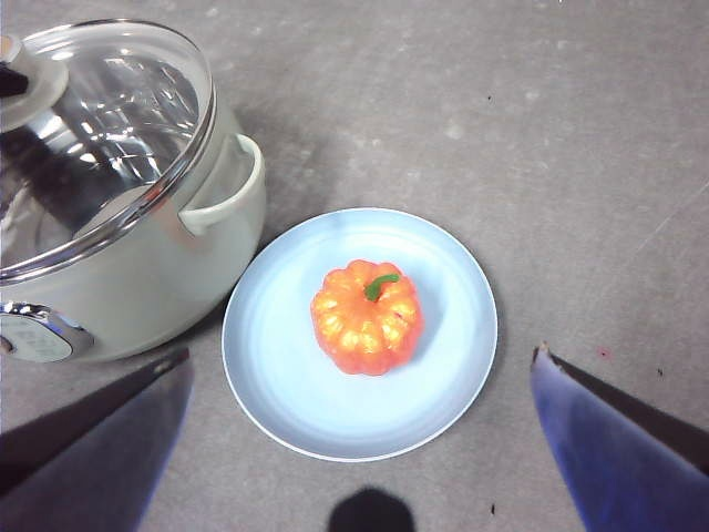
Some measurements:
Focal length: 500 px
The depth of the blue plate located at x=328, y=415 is 34.8 cm.
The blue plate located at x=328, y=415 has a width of 19.5 cm.
